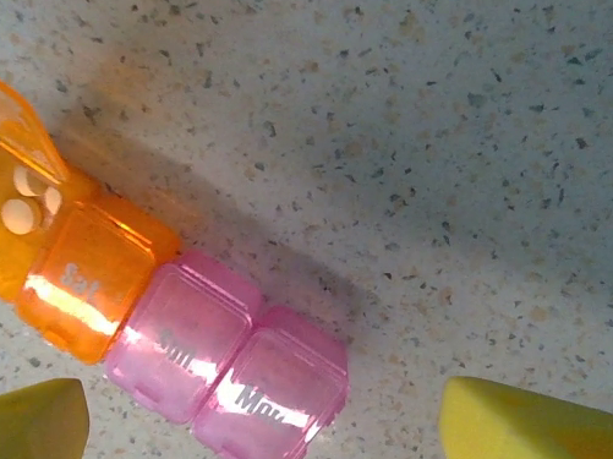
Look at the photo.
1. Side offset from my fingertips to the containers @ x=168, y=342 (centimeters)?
left: 2.4
